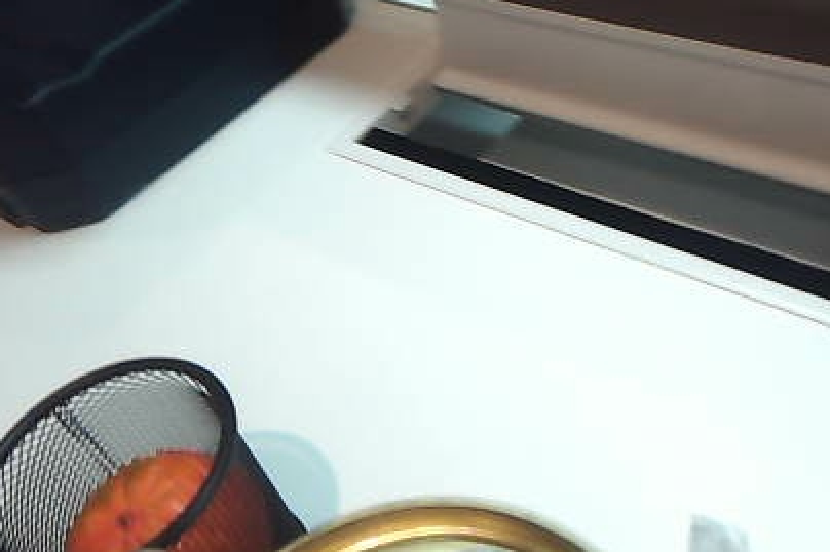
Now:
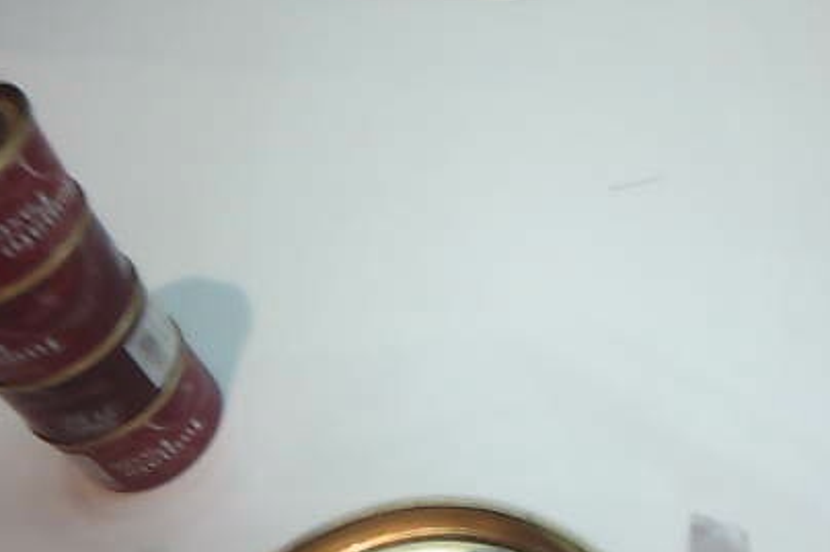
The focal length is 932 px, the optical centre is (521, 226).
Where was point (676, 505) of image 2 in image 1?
out of view
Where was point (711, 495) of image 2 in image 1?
out of view
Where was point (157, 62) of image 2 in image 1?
[527, 342]
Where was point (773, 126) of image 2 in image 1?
out of view
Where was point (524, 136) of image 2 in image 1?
out of view
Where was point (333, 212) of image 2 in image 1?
out of view
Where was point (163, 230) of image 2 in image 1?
out of view
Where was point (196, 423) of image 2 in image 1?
out of view
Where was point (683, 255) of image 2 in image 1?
out of view
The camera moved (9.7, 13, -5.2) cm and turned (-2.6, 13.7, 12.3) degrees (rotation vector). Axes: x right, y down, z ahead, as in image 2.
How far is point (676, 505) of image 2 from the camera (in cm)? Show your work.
Match in image 1: out of view, so can't triangulate
Depth ~ 28.9 cm
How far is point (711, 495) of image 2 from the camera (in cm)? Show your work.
Match in image 1: out of view, so can't triangulate
Depth ~ 29.0 cm
